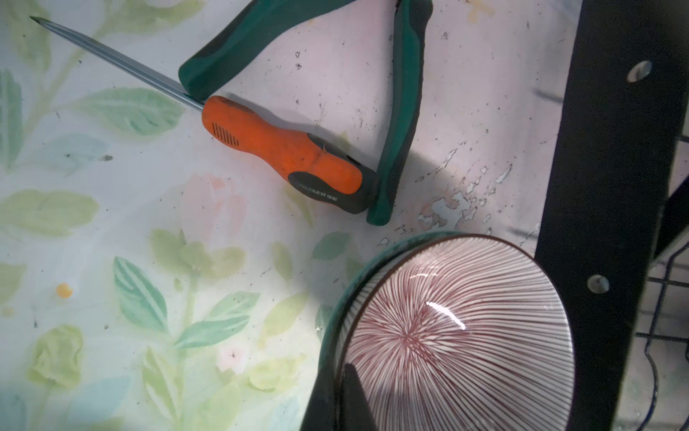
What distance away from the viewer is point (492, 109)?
0.167m

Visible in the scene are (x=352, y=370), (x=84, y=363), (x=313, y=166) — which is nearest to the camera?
(x=352, y=370)

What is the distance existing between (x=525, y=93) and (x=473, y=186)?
71 mm

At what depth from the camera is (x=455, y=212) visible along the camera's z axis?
0.169 m

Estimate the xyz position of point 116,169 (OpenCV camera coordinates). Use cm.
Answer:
(-12.8, -3.6, 14.1)

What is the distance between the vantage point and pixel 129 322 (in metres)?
0.148

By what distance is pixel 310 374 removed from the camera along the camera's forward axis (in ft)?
0.538

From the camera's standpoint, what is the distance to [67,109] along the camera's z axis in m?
0.136

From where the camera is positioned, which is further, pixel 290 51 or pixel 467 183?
pixel 467 183

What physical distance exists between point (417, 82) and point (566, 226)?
11.2 cm

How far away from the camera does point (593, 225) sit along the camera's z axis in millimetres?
122

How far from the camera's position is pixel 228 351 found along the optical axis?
0.513 feet

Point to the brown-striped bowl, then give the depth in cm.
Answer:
[455, 336], 14.3 cm

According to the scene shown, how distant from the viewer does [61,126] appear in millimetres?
136

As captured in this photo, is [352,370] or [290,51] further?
[290,51]

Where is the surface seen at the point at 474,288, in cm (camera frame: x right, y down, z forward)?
(7.5, 2.7, 13.0)

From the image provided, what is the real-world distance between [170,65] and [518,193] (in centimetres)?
23.9

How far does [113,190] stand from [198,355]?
106 millimetres
